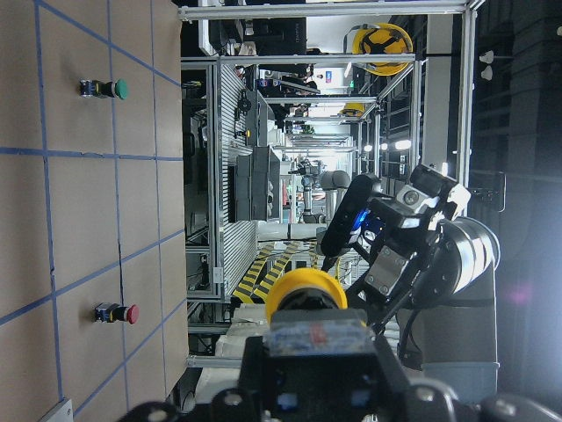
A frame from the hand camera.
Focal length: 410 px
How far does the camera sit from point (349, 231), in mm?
Looks like 329 millimetres.
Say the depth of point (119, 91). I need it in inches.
Looks like 30.5 inches.
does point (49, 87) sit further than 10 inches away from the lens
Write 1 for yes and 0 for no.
1
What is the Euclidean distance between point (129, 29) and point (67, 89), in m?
Around 0.317 metres.
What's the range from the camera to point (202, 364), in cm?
It's 140.3 centimetres away.
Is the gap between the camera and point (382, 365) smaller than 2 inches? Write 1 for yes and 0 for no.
0
